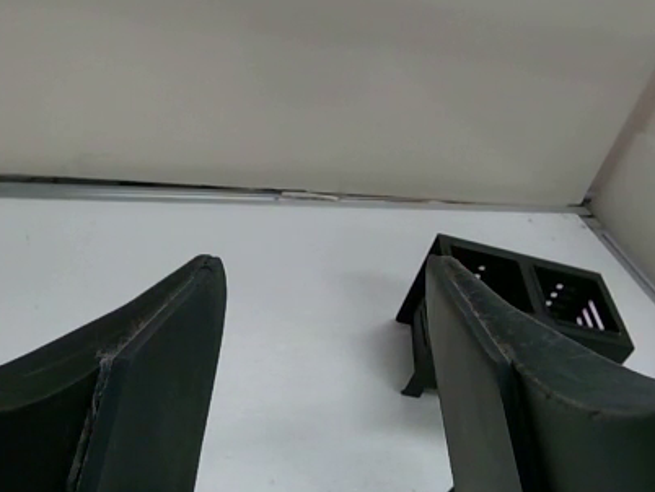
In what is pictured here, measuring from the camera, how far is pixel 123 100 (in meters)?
0.70

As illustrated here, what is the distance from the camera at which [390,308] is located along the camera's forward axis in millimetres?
737

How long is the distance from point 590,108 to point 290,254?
53.3 cm

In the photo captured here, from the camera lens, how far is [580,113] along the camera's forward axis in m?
0.95

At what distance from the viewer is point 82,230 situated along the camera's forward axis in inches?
27.18

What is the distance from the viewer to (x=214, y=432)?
0.56 m

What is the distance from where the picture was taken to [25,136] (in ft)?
2.28

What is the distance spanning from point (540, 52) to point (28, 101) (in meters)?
0.64

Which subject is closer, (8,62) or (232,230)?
(8,62)

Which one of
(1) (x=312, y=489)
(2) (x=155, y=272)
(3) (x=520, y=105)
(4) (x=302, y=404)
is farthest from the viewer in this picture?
(3) (x=520, y=105)

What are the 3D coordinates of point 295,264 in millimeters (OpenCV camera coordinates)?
(-36, 21, 749)

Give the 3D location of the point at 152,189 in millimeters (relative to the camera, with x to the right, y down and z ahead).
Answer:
(-211, -69, 775)

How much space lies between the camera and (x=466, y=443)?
10.5 cm

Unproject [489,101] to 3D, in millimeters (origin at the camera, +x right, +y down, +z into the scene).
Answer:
(228, -202, 875)

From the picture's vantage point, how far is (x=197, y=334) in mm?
126

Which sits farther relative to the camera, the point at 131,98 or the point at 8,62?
the point at 131,98

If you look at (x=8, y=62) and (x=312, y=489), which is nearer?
(x=312, y=489)

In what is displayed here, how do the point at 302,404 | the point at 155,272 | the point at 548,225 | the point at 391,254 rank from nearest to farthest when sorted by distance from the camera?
the point at 302,404 < the point at 155,272 < the point at 391,254 < the point at 548,225

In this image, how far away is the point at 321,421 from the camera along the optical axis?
0.60 m

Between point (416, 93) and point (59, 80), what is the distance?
1.409ft

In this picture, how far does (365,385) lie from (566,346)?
56.9 cm

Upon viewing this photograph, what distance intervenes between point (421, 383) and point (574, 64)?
52.9 centimetres
